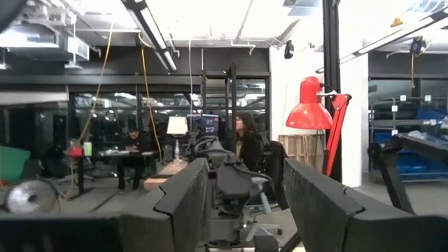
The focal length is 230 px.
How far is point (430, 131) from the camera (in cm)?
455.8
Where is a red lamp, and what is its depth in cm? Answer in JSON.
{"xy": [310, 117], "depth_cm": 57.4}
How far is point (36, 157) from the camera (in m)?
4.738
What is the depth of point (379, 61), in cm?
491.9
